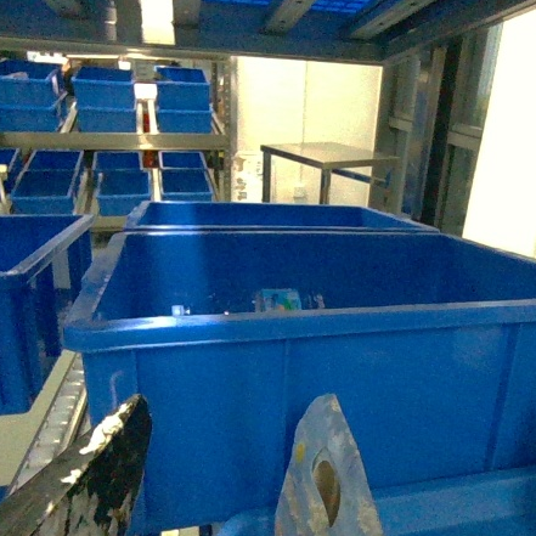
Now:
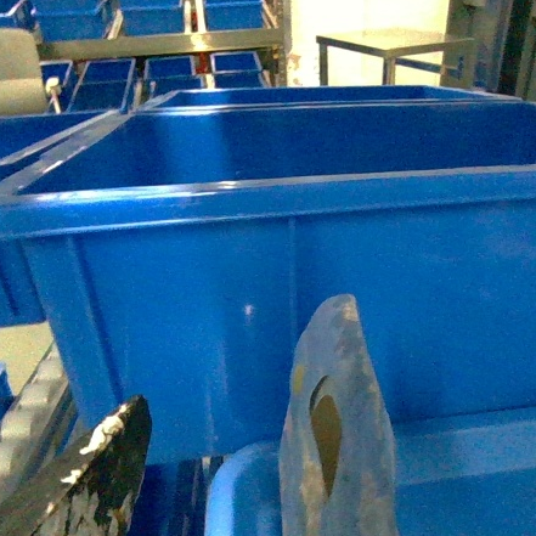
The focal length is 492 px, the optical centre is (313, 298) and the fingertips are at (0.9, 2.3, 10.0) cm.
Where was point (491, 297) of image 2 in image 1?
[421, 397]
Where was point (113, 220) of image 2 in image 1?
[167, 341]
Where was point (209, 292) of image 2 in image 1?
[224, 393]
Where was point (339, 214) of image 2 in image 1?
[321, 337]
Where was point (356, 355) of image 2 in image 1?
[344, 433]
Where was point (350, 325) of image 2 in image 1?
[337, 414]
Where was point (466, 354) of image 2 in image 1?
[405, 437]
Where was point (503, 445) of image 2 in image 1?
[435, 507]
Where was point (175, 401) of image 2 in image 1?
[191, 478]
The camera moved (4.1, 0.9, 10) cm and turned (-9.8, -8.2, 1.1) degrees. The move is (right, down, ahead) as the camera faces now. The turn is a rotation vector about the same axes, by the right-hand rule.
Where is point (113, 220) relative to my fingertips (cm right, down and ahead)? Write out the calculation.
Match in image 1: (167, 341)
Lens distortion: small
With the camera's turn undone = (167, 341) rotated by (9.8, 8.2, -1.1) degrees = (241, 259)
Disparity in x = 241 - 113 = 128 px
Pixels from centre = 241 - 313 = -72 px
Depth = (focal length × move right - pixels from centre × move ahead) / disparity = (492 × 4.1 - (-72) × 10) / 128 = (2017.2 - (-720)) / 128 = 2737.2 / 128 = 21.4 cm
Right of the camera = (x - centre x) × depth / focal length = (113 - 313) × 21.4 / 492 = -8.7 cm
Down from the camera = (y - centre y) × depth / focal length = (220 - 298) × 21.4 / 492 = -3.4 cm
From the fingertips = (right, down, depth) - fingertips = (-8.7, -3.4, 21.4) - (0.9, 2.3, 10.0) = (-9.6, -5.7, 11.4) cm
Would the fingertips close on that exact spot? no
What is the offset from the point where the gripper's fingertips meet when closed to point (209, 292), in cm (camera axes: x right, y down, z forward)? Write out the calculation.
Match in image 1: (224, 393)
Lens distortion: small
With the camera's turn undone = (224, 393) rotated by (9.8, 8.2, -1.1) degrees = (297, 308)
Disparity in x = 297 - 209 = 88 px
Pixels from centre = 297 - 313 = -16 px
Depth = (focal length × move right - pixels from centre × move ahead) / disparity = (492 × 4.1 - (-16) × 10) / 88 = (2017.2 - (-160)) / 88 = 2177.2 / 88 = 24.7 cm
Right of the camera = (x - centre x) × depth / focal length = (209 - 313) × 24.7 / 492 = -5.2 cm
Down from the camera = (y - centre y) × depth / focal length = (292 - 298) × 24.7 / 492 = -0.3 cm
From the fingertips = (right, down, depth) - fingertips = (-5.2, -0.3, 24.7) - (0.9, 2.3, 10.0) = (-6.1, -2.6, 14.7) cm
Would the fingertips close on that exact spot? no
